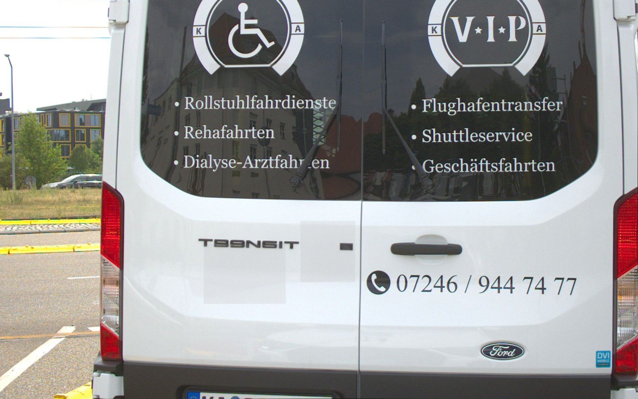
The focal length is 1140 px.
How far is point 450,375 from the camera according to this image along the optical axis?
3774 mm

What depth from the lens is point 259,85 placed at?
3892 millimetres

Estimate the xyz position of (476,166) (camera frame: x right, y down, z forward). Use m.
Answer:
(0.54, -0.10, 3.82)

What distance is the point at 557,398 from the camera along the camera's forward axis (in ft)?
12.2

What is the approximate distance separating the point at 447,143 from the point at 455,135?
0.05 meters

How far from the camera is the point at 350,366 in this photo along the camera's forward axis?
3.80 metres

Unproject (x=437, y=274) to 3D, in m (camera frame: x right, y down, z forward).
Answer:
(0.40, 0.26, 3.79)

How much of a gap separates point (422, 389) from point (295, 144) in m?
0.91

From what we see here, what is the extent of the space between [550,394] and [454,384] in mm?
314

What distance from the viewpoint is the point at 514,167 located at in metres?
3.86

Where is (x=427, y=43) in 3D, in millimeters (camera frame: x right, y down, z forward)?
(379, -519, 3901)

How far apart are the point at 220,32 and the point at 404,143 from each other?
0.82 metres

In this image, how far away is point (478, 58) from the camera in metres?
3.88

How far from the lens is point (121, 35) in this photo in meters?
4.04

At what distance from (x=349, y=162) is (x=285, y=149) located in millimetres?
222

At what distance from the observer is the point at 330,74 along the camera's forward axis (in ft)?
12.9

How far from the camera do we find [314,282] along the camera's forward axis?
378cm

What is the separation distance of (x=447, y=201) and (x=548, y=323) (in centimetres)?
51
